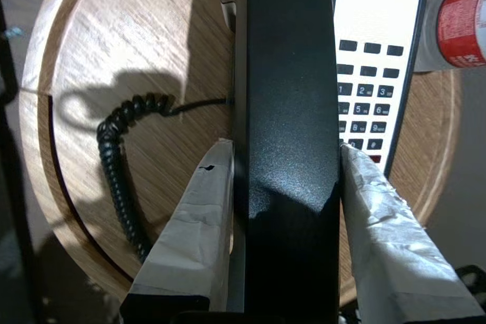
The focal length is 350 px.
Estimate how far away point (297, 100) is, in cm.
10.2
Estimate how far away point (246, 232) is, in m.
0.094
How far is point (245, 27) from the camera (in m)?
0.105
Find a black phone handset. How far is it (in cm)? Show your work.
Location: (287, 107)
Edge pixels: (245, 159), (340, 159)
Apparent span = 340 − 245 = 95 px
True span ≈ 2.8 cm
Distance from the camera = focal length × true span ÷ apparent span = 350 × 2.8 ÷ 95 = 10.3 cm
